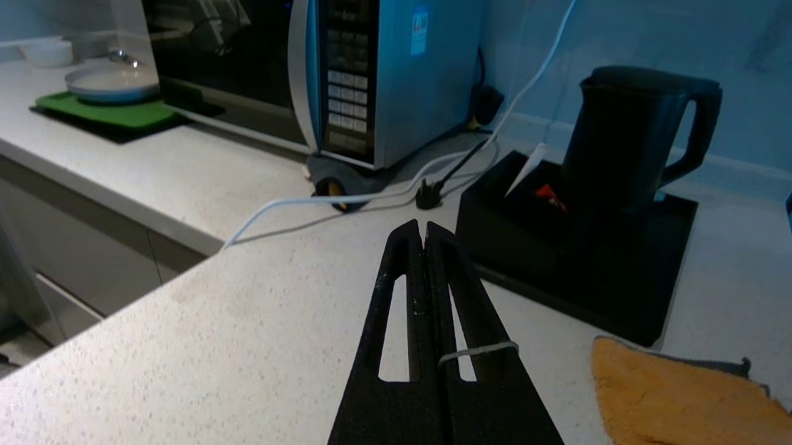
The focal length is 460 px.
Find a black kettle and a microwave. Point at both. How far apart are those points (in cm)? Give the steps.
Black kettle: at (617, 169), depth ≈ 58.8 cm
Microwave: at (335, 79), depth ≈ 63.6 cm
Offset across the image ≈ 38.8 cm
Depth offset = 63.6 - 58.8 = 4.8 cm
Distance = √(offset across the image² + depth offset²) = √(38.8² + 4.8²) = 39.1 cm
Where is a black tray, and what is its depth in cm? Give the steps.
Pixel: (592, 262)
Opposite edges: (458, 215), (676, 276)
Apparent size = √((676 - 458)² + (276 - 215)²) = 226 px
Real size ≈ 26.6 cm
Distance from the camera = focal length · real size / apparent size = 460 · 26.6 / 226 = 54.1 cm
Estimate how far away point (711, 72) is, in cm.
71.1
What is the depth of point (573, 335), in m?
0.458
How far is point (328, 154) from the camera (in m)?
0.706
